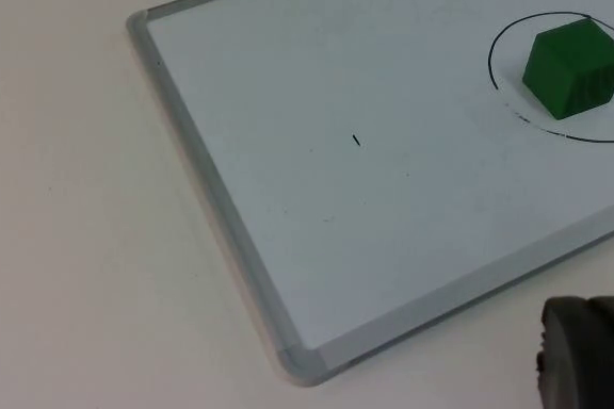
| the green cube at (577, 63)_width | 7.6 centimeters. |
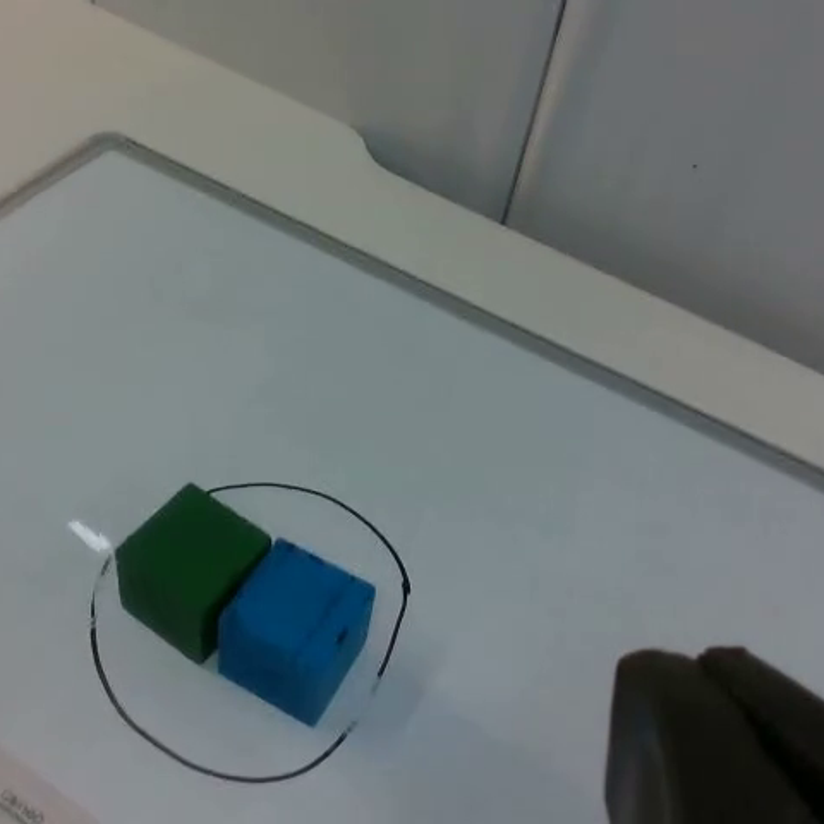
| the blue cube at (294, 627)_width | 5.8 centimeters. |
